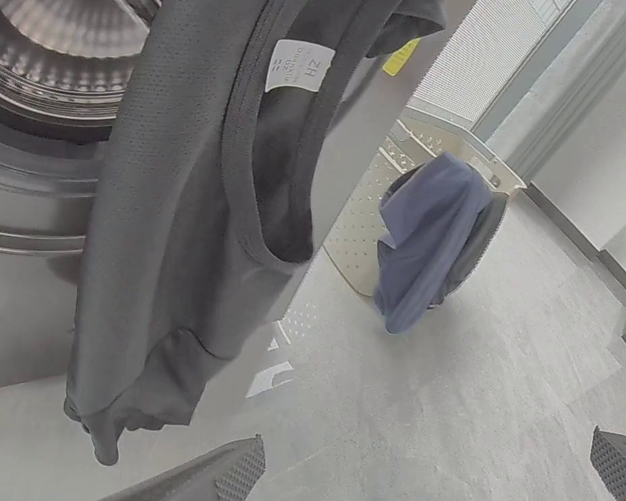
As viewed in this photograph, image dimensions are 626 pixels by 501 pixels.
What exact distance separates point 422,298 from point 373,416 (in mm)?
235

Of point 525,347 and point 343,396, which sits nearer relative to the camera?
point 343,396

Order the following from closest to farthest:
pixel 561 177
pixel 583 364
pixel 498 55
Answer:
pixel 583 364, pixel 498 55, pixel 561 177

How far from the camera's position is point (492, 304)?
0.967m

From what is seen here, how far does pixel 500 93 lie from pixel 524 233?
831mm

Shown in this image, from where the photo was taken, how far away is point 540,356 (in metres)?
0.861

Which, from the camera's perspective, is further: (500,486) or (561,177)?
(561,177)

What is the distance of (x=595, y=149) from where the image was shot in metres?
1.635

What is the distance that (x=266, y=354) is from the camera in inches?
23.17

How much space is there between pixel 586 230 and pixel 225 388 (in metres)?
2.252

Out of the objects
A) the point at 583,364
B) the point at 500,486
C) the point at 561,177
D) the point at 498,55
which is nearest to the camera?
the point at 500,486

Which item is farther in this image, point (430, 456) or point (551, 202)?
point (551, 202)

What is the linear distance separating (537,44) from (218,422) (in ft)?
6.773

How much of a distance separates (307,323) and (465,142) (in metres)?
0.626

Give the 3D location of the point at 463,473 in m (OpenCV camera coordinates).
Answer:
(0.249, 0.409, 0.520)

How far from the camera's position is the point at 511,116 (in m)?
1.560

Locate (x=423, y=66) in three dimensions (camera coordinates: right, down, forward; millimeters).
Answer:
(105, -195, 329)

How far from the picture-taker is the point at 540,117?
4.726 feet

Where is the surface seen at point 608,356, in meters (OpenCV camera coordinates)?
(1.150, 0.433, 1.018)

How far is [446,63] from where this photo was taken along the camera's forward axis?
1.393 meters

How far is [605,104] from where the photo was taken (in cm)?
154.1

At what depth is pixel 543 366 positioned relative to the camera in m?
0.831

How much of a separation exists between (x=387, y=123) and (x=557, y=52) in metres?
1.664
